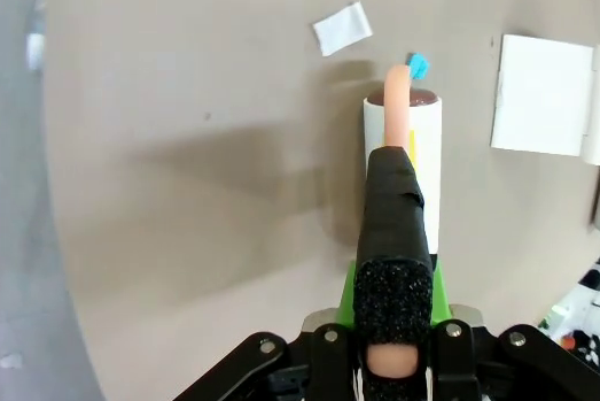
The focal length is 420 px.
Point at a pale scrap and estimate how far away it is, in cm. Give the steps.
Location: (342, 29)
Endpoints: (333, 12), (349, 45)
Apparent span = √((349 − 333)² + (45 − 12)²) = 37 px
True span ≈ 2.1 cm
Distance = focal length × true span / apparent span = 420 × 2.1 / 37 = 23.8 cm
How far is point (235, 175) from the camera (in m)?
0.203
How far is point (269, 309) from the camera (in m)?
0.232
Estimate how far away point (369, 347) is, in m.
0.095
